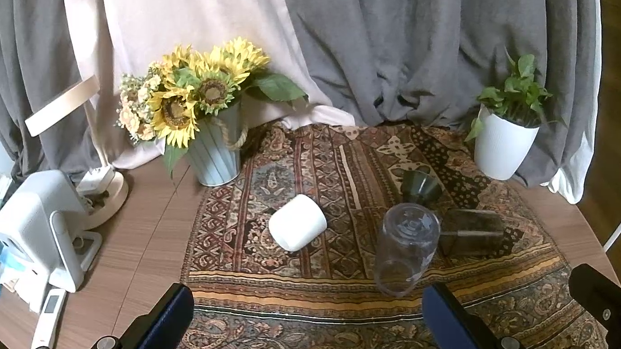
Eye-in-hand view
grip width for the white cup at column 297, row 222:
7.9 centimeters
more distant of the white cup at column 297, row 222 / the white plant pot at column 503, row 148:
the white plant pot
